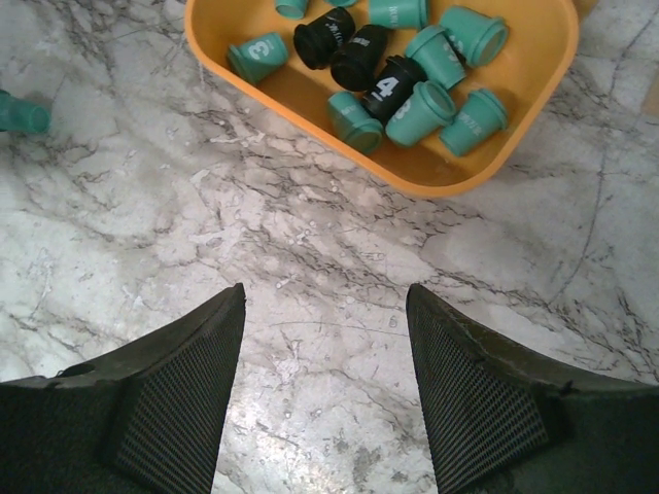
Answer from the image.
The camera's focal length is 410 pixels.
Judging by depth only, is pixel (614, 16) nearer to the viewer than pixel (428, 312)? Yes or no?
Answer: no
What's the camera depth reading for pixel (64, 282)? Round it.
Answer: 34 cm
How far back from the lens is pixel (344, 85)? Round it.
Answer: 31 cm
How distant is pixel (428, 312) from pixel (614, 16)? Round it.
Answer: 33 cm
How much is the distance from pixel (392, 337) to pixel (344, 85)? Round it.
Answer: 20 cm
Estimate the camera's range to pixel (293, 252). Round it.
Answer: 32 cm
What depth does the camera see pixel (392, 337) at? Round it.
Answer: 30 cm
